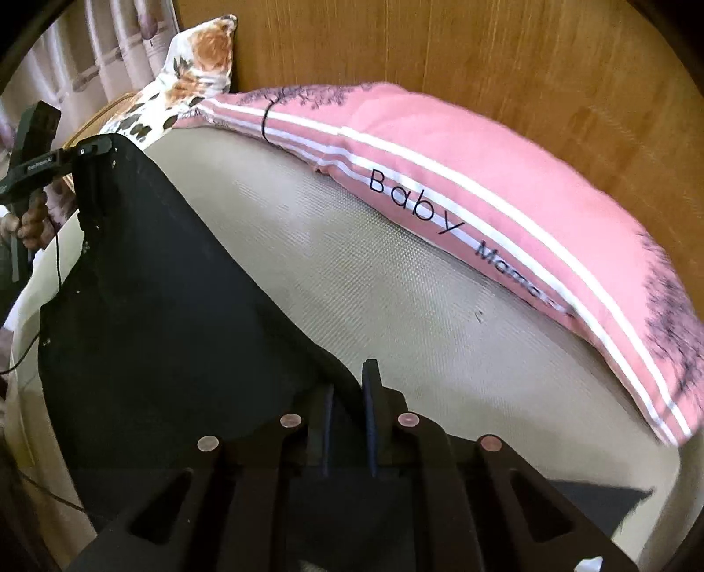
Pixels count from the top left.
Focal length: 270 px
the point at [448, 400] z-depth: 183 mm
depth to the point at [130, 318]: 192 mm
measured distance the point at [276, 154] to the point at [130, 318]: 276 mm
